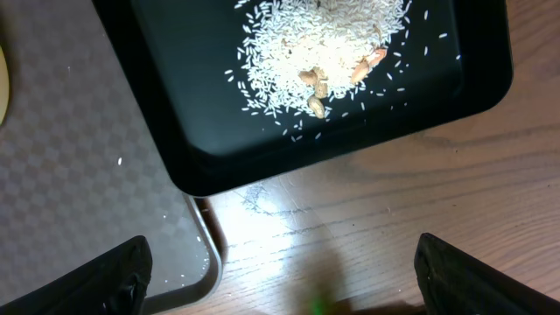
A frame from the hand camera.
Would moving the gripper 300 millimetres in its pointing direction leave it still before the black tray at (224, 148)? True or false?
False.
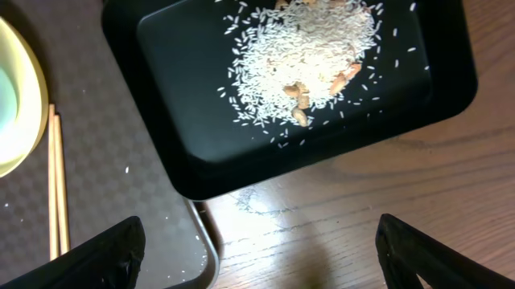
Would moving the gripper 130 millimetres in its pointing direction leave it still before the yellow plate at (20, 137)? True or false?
True.
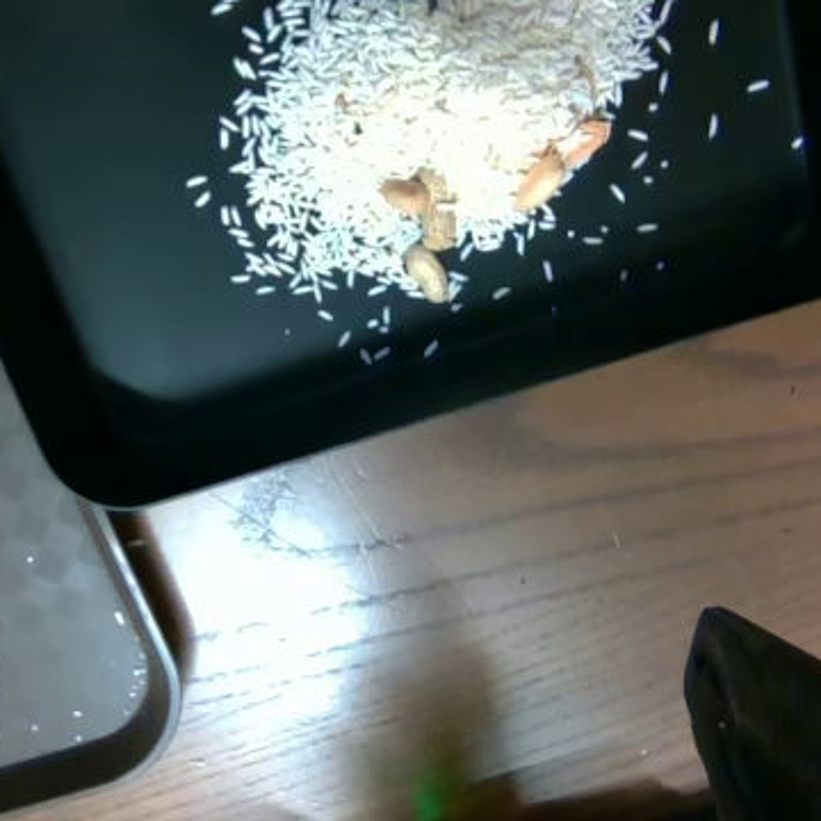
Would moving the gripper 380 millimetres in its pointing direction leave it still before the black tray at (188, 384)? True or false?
False.
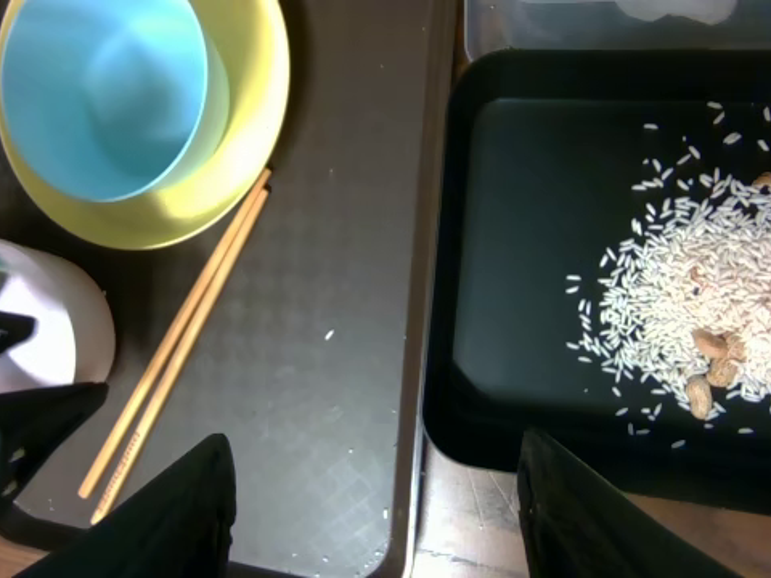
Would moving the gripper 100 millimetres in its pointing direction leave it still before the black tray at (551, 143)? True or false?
True.
